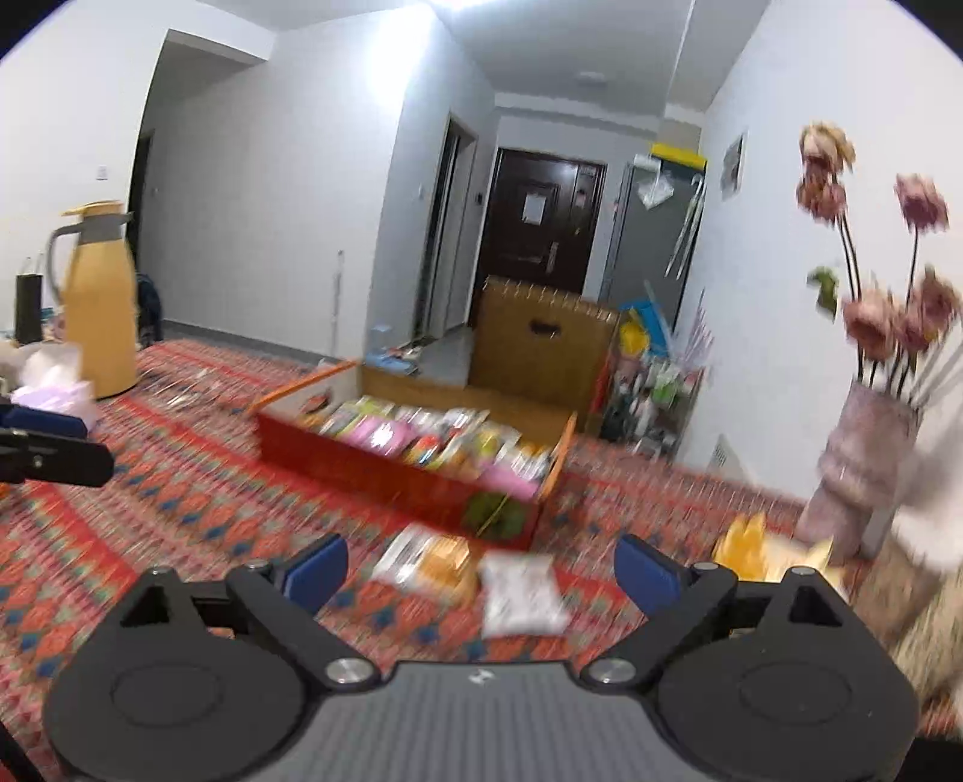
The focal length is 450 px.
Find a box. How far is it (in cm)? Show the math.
Pixel: (543, 343)
Endpoints: (475, 340), (611, 369)
Apparent span = √((611 − 475)² + (369 − 340)²) = 139 px
Real span ≈ 39.3 cm
Distance from the camera = focal length × real span ÷ apparent span = 450 × 39.3 ÷ 139 = 127.2 cm
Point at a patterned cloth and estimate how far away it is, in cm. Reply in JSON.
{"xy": [192, 500], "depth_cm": 38.0}
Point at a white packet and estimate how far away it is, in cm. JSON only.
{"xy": [523, 601], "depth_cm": 34.4}
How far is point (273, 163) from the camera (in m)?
2.571
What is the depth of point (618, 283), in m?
2.800
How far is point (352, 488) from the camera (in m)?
0.440
